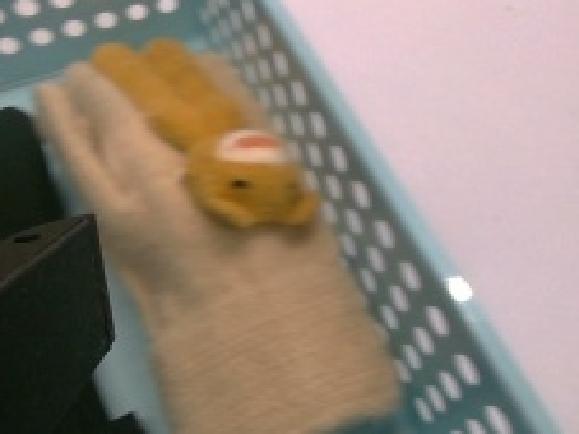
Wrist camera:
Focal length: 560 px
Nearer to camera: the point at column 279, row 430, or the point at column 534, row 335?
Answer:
The point at column 279, row 430
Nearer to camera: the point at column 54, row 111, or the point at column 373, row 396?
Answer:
The point at column 373, row 396
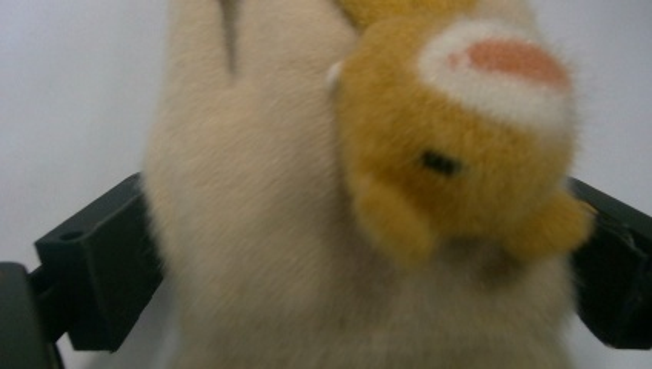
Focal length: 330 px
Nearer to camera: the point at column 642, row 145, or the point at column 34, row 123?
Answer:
The point at column 34, row 123
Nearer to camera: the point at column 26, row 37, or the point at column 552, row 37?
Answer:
The point at column 26, row 37
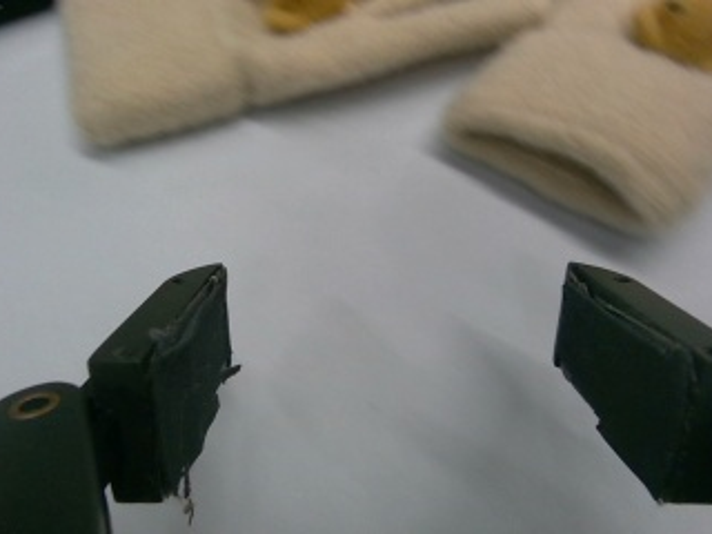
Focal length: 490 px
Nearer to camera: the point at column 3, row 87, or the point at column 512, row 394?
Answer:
The point at column 512, row 394
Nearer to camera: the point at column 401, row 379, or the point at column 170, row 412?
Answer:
The point at column 170, row 412
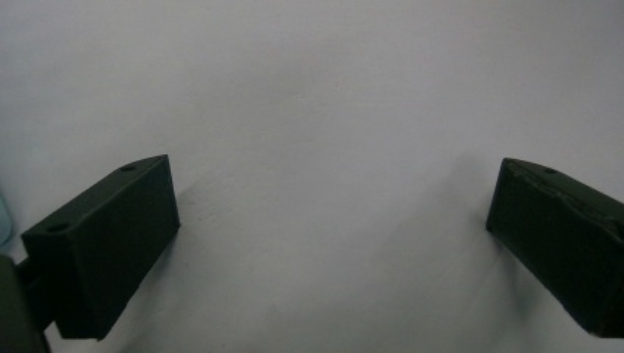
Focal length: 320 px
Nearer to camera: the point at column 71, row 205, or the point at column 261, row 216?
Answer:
The point at column 71, row 205
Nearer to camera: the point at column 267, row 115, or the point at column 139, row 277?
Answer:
The point at column 139, row 277
